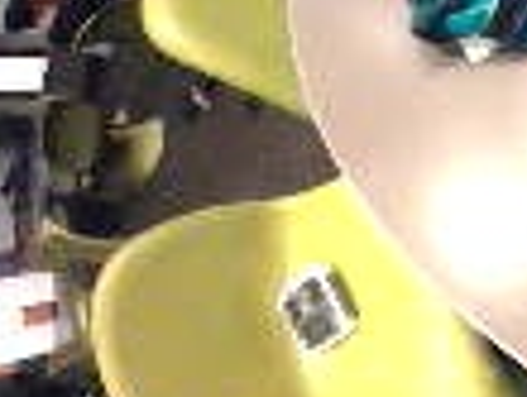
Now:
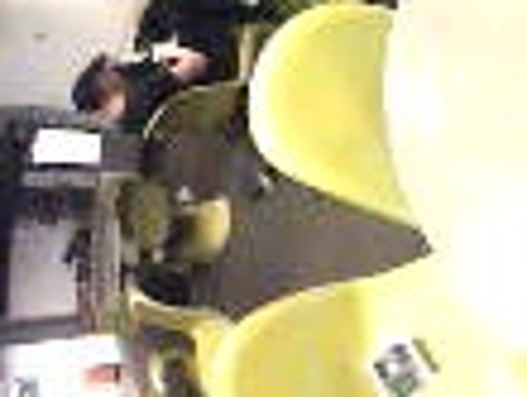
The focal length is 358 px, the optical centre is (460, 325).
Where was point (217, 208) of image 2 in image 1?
[151, 130]
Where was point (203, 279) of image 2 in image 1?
[135, 210]
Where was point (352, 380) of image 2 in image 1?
[258, 321]
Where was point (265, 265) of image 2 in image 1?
[194, 191]
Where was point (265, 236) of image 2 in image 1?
[198, 160]
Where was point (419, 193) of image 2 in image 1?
[311, 56]
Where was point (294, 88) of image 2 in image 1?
out of view
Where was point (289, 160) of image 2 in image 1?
[176, 38]
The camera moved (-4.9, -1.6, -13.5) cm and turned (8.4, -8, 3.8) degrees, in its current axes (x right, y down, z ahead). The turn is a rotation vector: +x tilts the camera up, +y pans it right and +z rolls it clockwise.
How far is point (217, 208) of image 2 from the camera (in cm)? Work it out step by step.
Same point in image 1: (151, 130)
Lens distortion: too large to triangulate
Depth ~ 224.5 cm
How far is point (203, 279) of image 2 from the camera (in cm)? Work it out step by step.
Same point in image 1: (135, 210)
Lens distortion: too large to triangulate
Depth ~ 253.2 cm
